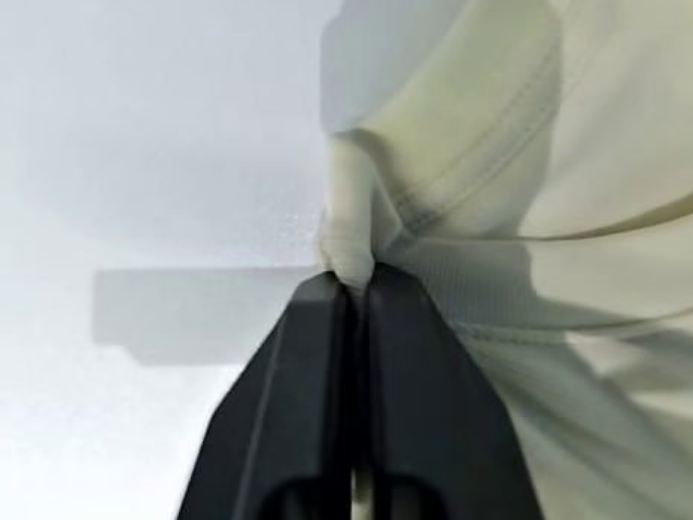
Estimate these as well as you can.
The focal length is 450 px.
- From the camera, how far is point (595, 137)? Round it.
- About 9 centimetres.
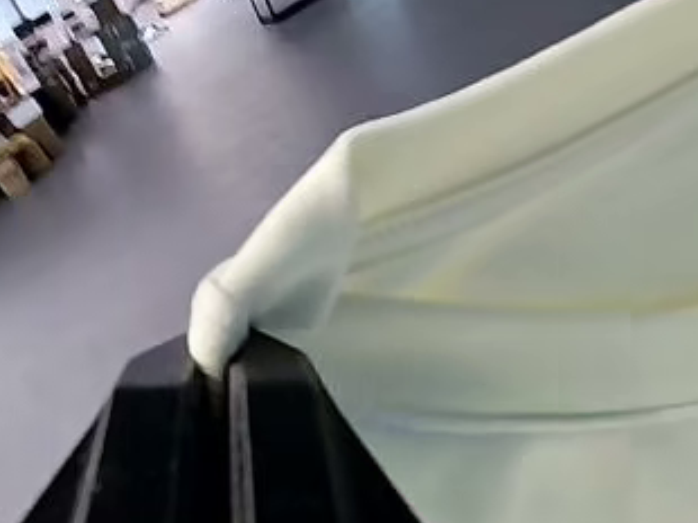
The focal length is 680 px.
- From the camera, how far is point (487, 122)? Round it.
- About 9 centimetres.
